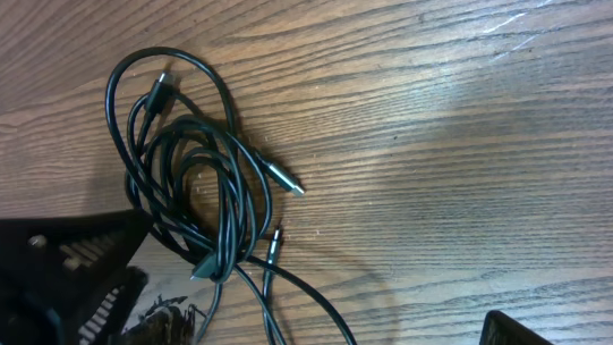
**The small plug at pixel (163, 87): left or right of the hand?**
left

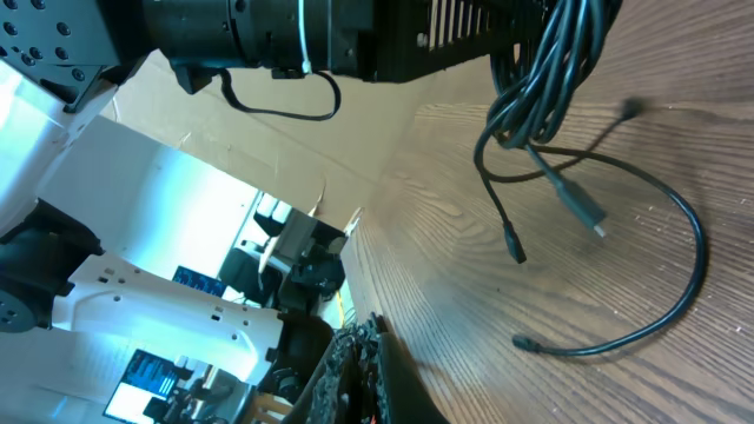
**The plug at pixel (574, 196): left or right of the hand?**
right

